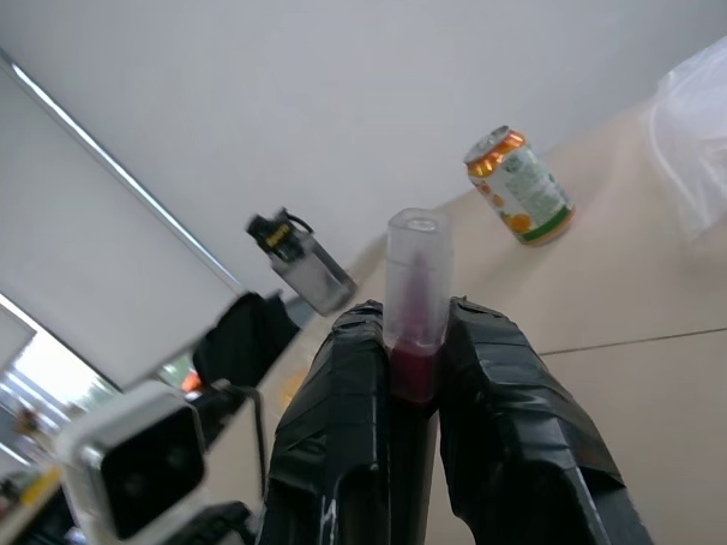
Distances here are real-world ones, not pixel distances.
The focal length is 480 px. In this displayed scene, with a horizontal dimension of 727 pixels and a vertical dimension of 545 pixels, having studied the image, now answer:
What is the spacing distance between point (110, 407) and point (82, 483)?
0.087ft

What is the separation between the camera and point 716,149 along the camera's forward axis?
0.31 metres

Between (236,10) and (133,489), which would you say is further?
(236,10)

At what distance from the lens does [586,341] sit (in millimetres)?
306

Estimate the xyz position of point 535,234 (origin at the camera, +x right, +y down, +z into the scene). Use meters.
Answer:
(0.153, -0.034, 0.422)

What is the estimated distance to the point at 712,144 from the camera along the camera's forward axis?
1.026 ft

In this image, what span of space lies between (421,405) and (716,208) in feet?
1.02

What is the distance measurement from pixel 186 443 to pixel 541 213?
340 millimetres

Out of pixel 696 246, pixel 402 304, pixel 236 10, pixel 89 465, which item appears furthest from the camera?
pixel 236 10

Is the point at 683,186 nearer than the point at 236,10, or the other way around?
the point at 683,186

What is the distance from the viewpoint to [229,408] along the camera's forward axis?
0.21 m

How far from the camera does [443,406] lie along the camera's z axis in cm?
7.7

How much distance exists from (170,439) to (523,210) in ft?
1.11

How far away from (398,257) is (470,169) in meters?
0.37

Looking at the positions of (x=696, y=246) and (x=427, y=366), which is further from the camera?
(x=696, y=246)

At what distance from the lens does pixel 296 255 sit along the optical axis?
2.398 ft

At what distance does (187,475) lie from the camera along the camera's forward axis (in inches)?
6.76

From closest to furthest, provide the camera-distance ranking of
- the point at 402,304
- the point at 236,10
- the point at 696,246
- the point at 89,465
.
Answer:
1. the point at 402,304
2. the point at 89,465
3. the point at 696,246
4. the point at 236,10

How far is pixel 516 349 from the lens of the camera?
0.07 m

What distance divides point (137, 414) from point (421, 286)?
0.14 metres

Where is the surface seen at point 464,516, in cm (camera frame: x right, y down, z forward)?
(1.5, 3.6, 6.9)

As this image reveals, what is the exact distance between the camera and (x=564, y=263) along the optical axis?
1.340 ft

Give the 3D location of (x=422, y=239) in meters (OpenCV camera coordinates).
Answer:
(0.009, -0.005, 0.073)
